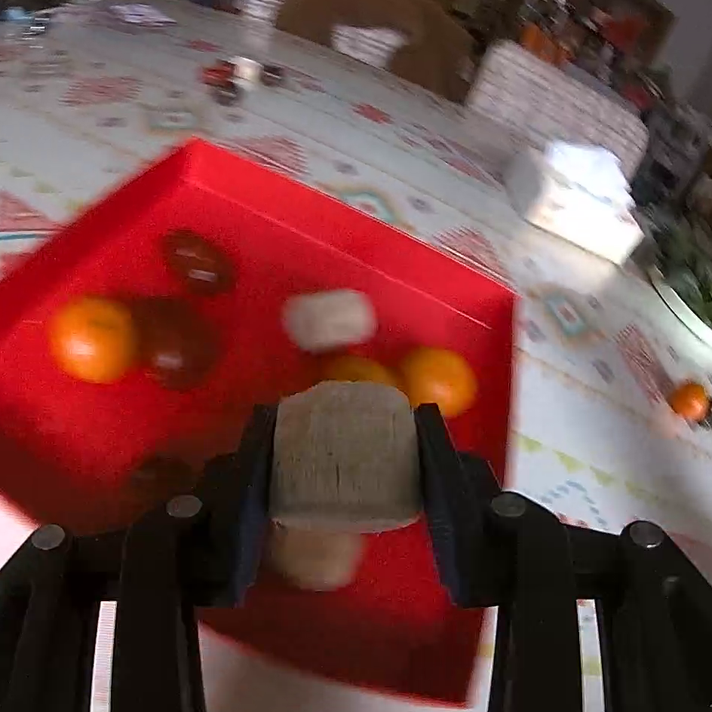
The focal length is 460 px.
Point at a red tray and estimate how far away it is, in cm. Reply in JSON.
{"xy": [24, 391], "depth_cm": 16.1}
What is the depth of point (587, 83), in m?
2.38
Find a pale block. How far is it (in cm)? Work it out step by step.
Position in the image: (329, 320)
Edges: (284, 328), (374, 313)
Size in the image = √((374 - 284)² + (328 - 313)²) = 91 px
Real size ≈ 4.6 cm
Depth = focal length × real size / size in the image = 460 × 4.6 / 91 = 23.3 cm
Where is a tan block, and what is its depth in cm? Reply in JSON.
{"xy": [341, 465], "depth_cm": 9.1}
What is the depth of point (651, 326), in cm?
40.2
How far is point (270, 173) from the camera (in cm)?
27.7
